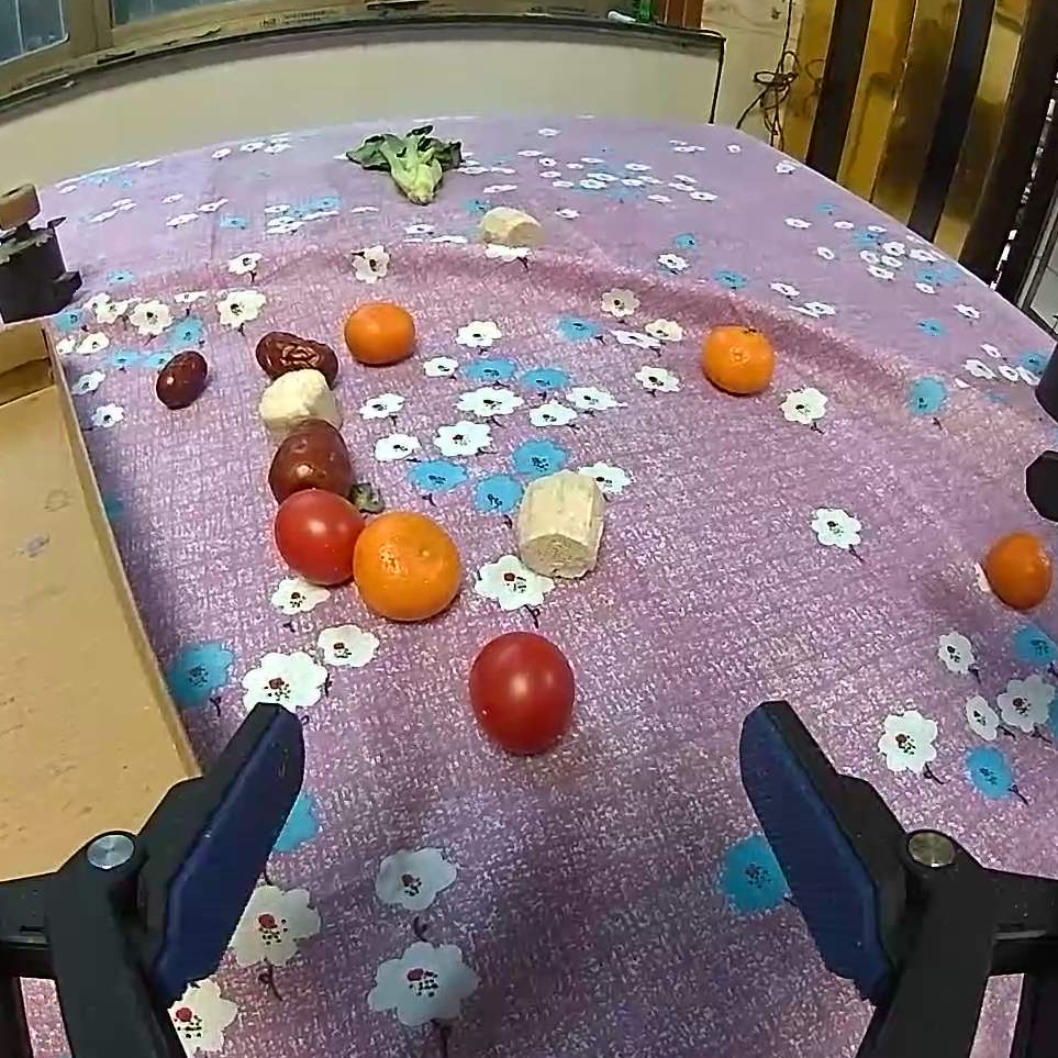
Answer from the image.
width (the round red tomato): 0.03 m
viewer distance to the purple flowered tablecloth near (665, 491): 0.26 m
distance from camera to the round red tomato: 0.17 m
